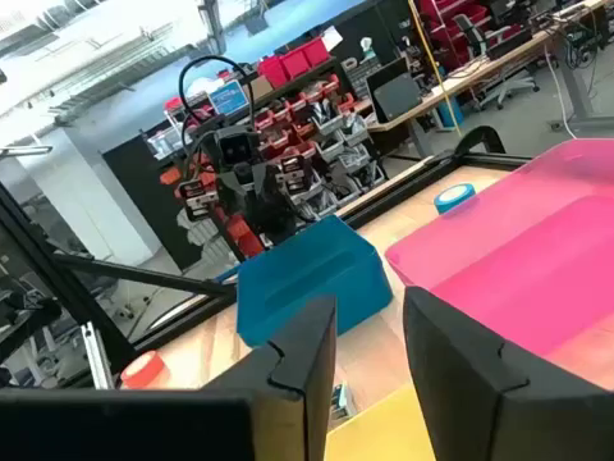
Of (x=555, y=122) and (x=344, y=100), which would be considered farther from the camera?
(x=555, y=122)

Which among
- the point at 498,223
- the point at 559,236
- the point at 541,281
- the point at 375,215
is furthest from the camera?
the point at 375,215

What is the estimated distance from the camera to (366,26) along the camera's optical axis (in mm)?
4882

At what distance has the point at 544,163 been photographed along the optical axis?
0.45m

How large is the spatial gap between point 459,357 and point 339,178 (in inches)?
97.60

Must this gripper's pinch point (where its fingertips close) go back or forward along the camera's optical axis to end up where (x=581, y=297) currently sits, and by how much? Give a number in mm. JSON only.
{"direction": "forward", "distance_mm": 181}

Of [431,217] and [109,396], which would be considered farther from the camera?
[431,217]

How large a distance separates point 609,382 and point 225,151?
1.676 feet

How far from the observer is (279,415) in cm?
4.2

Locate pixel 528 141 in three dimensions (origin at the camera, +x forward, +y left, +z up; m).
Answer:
(3.154, -1.750, 0.701)

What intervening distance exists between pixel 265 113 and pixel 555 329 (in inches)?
87.95

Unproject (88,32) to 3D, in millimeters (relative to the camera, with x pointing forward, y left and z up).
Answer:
(4038, 2084, 1894)

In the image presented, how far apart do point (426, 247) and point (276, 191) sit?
246 mm

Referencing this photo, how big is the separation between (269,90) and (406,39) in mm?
3163

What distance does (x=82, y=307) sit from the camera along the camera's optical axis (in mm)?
723

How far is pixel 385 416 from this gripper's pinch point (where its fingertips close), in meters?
0.17

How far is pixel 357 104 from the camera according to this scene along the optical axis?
2553mm

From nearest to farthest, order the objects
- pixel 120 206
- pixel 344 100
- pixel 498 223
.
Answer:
pixel 498 223, pixel 344 100, pixel 120 206

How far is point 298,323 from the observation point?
81 mm

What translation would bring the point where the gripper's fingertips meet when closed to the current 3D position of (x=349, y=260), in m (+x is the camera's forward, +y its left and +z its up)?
(0.547, -0.053, -0.029)

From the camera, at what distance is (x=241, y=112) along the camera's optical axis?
7.475ft

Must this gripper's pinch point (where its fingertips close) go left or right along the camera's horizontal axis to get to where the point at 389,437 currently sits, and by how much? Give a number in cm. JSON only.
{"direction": "right", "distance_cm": 3.5}

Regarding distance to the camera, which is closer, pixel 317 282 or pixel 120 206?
pixel 317 282

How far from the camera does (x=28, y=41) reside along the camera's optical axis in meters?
3.90

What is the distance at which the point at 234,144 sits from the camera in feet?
1.96

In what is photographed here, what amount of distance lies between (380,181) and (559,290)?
88.04 inches

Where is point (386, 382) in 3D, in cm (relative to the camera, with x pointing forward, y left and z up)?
(36.4, -7.2, -13.6)
